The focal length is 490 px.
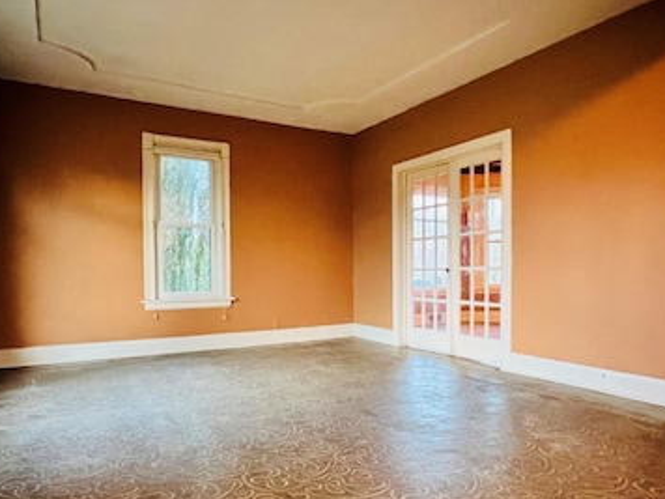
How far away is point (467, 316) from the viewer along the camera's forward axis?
16.1ft

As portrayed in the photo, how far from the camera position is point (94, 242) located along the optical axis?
4.91 meters

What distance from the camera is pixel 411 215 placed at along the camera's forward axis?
18.6 feet

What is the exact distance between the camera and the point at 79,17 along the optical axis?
3.53m

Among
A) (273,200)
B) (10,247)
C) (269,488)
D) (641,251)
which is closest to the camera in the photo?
(269,488)

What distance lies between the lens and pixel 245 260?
5.66m

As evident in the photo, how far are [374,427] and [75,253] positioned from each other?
3.58 m

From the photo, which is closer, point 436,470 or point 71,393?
point 436,470

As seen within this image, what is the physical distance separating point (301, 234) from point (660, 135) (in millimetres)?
3770

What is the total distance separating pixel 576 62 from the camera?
3.79m

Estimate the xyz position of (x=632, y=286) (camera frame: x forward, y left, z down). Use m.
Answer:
(3.38, -2.06, 0.27)

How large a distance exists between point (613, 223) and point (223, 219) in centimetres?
379

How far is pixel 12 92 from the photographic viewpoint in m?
4.66

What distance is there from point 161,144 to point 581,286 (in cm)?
422

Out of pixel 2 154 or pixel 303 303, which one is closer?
pixel 2 154

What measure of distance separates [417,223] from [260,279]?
6.28 ft

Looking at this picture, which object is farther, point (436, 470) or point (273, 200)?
point (273, 200)

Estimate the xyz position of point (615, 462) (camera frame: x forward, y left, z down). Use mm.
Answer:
(2214, -1304, 987)

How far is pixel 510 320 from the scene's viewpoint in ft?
13.9

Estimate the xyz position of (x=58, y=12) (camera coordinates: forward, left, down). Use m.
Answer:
(3.46, 1.86, -1.60)

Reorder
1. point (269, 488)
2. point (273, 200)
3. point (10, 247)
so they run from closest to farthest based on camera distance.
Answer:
point (269, 488)
point (10, 247)
point (273, 200)

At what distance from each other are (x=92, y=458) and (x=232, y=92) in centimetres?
371

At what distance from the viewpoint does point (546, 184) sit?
157 inches
